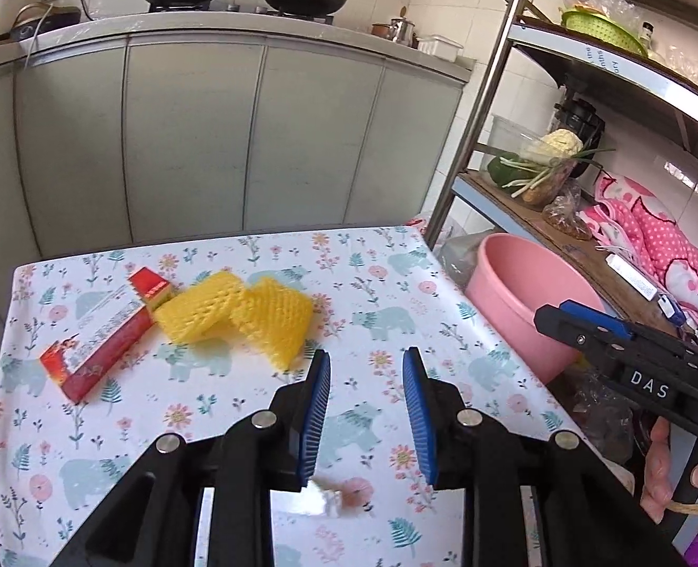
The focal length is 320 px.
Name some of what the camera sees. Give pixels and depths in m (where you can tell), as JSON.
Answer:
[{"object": "small wrapper scrap", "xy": [337, 496], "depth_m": 0.163}, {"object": "metal shelf rack", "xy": [486, 85], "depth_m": 0.559}, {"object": "floral tablecloth", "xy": [382, 299], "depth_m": 0.340}, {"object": "yellow foam fruit net", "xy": [245, 316]}]

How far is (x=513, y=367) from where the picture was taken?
290mm

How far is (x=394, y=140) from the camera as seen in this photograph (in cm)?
110.0

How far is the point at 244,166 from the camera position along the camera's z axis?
3.049 ft

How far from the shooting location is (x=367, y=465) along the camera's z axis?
20.0cm

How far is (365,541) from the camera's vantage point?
15.5 centimetres

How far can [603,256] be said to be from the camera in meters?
0.51

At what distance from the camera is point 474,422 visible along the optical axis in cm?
7.4

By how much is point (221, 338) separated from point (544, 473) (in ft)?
0.82

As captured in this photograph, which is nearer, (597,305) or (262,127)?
(597,305)

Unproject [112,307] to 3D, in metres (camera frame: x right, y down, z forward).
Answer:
(-0.195, 0.021, 0.214)

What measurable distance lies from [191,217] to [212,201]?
0.09 meters

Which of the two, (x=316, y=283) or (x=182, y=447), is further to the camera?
(x=316, y=283)

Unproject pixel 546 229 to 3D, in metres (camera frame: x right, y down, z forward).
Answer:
(0.382, -0.104, 0.539)

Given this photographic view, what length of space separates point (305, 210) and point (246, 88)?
19.51 inches

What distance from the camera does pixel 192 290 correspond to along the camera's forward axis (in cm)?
24.7

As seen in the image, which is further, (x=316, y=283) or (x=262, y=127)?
(x=262, y=127)

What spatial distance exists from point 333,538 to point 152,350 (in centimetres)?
19.4
